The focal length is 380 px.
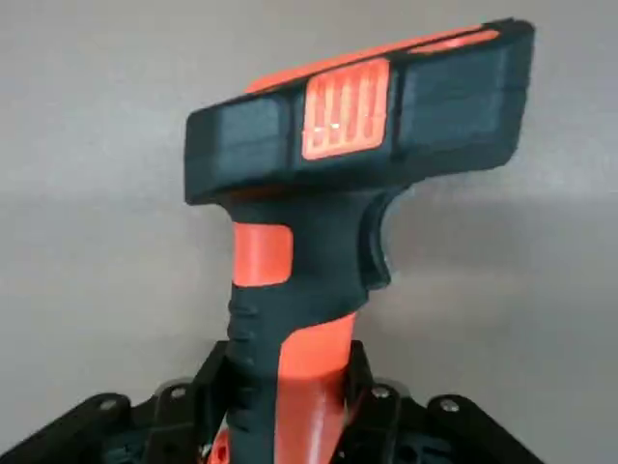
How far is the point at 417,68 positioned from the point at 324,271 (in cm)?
6.0

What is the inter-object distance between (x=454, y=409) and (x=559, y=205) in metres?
0.111

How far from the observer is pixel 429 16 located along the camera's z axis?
6.04 inches

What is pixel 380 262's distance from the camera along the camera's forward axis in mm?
123

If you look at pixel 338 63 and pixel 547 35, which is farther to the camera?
pixel 547 35

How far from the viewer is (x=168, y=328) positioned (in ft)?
0.563

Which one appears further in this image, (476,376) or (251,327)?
(476,376)

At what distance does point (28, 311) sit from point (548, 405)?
24.3 centimetres

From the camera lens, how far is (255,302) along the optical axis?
118 mm

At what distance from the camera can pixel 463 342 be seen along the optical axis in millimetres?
168

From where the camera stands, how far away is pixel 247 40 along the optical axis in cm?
15.7

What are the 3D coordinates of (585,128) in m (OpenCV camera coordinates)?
(0.116, -0.046, 0.156)

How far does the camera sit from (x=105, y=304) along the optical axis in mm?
171

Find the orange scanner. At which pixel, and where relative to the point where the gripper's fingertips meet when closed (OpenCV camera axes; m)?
(338, 192), offset (0.016, -0.063, -0.049)

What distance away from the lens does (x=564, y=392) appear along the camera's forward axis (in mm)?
167

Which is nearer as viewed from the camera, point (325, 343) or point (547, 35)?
point (325, 343)

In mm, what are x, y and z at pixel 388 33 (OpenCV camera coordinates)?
(32, -85, 154)

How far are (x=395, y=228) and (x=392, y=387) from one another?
0.243 feet
